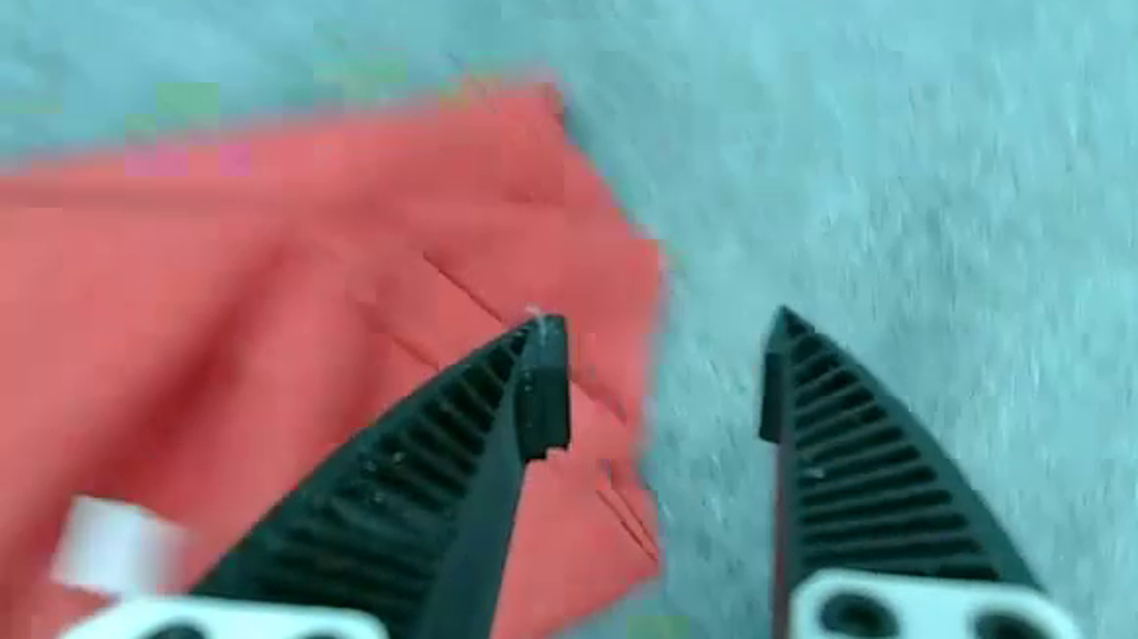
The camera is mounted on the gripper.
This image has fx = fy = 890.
From this vantage point, how far off is the small white tag, in mm? Leave out the unit. Answer: 199
Width of the small white tag greater than 50 millimetres? Write 1 for yes and 0 for no. Answer: 0
